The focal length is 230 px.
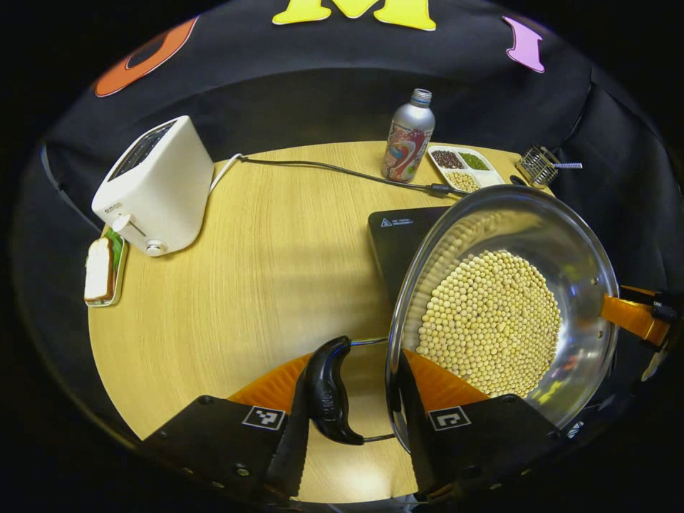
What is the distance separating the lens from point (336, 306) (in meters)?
0.184

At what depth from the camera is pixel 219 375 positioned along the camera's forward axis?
0.151 metres

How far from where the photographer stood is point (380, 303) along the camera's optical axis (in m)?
0.185

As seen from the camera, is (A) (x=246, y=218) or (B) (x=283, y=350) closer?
(B) (x=283, y=350)

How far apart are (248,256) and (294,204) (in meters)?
0.079

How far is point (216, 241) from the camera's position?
213 mm

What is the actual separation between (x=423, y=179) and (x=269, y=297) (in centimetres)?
23.3

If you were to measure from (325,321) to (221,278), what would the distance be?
4.28 inches

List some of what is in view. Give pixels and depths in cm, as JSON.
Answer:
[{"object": "bench", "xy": [253, 284], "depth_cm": 19.3}]

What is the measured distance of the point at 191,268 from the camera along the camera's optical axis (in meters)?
0.199

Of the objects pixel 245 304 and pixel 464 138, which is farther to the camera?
pixel 464 138

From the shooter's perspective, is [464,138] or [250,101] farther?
[464,138]

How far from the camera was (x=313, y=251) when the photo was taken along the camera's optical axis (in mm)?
208

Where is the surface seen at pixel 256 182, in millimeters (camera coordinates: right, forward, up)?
(-107, 253, 102)

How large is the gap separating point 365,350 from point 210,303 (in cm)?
14.6

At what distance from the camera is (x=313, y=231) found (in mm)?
218

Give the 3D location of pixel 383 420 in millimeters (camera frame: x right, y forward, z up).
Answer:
(30, 140, -154)

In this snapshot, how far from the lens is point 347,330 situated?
0.175m
